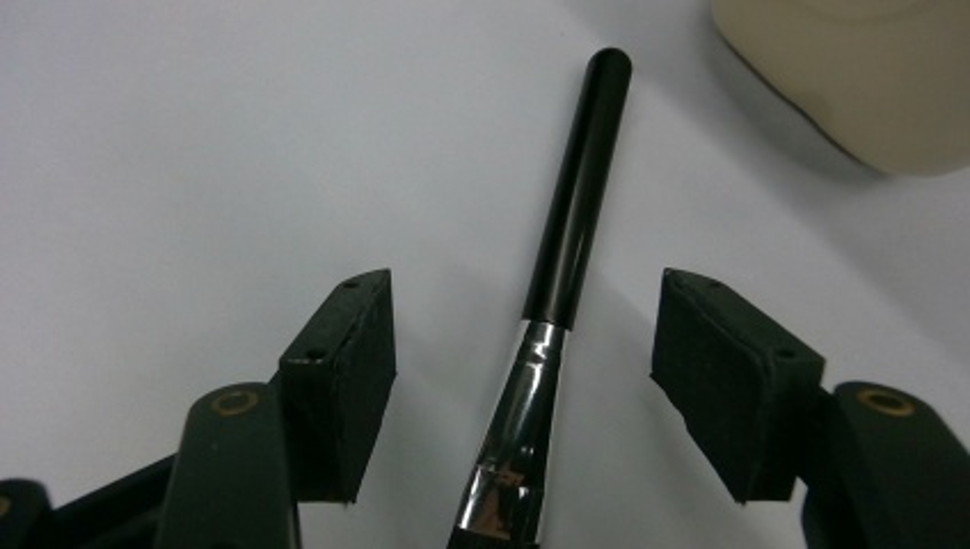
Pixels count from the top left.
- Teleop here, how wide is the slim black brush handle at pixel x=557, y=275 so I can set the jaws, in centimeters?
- 1.1cm
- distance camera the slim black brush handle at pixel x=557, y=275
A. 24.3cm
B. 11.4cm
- B
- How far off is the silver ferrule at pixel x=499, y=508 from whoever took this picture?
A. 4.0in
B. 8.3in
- A
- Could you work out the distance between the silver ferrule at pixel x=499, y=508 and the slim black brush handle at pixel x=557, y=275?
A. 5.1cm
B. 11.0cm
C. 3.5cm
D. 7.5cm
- A
